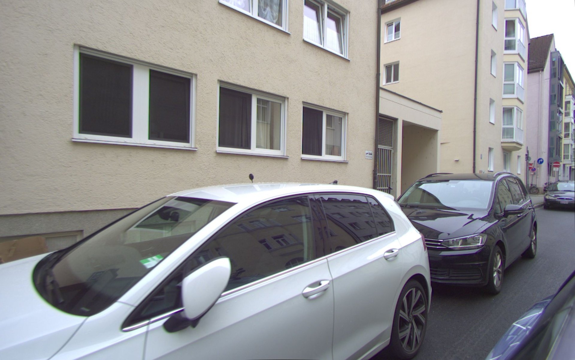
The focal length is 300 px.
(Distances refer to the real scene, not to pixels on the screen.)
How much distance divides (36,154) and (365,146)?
25.0ft

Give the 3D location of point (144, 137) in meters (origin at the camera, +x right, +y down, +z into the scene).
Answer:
(-2.32, -0.62, 4.95)

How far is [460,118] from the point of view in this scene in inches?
667

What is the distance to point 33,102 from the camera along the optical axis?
12.9 ft

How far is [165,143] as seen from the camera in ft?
17.0

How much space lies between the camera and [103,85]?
14.9 ft

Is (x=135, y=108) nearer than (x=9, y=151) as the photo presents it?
No

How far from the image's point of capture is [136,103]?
4844mm

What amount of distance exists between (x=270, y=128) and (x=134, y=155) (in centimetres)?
330

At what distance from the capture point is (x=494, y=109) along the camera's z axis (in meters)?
18.2

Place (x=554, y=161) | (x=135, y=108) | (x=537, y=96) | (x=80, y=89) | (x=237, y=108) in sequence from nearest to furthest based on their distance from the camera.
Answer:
(x=80, y=89) → (x=135, y=108) → (x=237, y=108) → (x=537, y=96) → (x=554, y=161)

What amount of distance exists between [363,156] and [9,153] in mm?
7776

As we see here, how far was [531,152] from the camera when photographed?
2456cm

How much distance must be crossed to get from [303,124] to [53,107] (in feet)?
16.4

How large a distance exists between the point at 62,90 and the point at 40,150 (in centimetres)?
84

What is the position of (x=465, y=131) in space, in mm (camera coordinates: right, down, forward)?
(10248, -2454, 16759)

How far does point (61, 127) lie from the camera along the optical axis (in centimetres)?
416

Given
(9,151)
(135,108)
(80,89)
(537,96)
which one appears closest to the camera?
(9,151)

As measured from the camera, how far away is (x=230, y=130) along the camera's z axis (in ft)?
20.2

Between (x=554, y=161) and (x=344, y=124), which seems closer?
(x=344, y=124)

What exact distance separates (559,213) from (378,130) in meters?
9.39

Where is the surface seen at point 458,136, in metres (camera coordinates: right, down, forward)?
(9.98, -2.23, 17.01)
